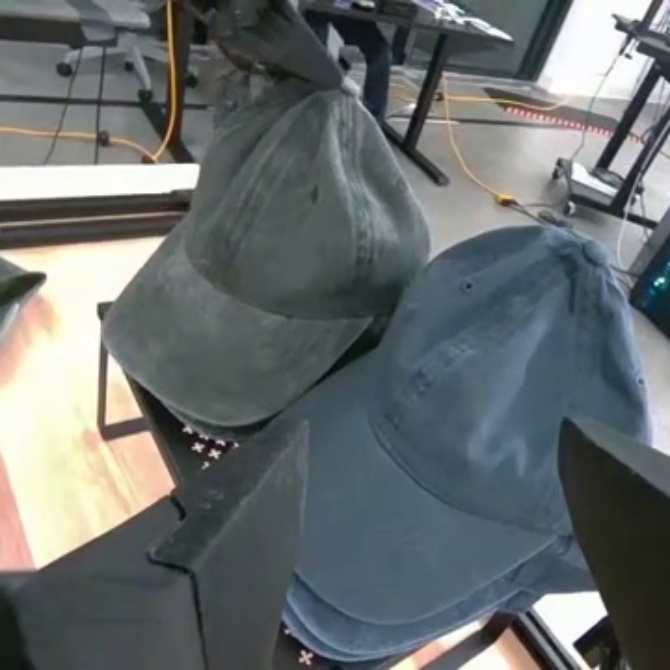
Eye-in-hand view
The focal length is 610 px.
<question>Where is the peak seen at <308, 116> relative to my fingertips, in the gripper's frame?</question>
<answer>5.8cm to the left, then 5.3cm up, then 29.1cm forward.</answer>
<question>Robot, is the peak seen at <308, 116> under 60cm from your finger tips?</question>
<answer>Yes.</answer>
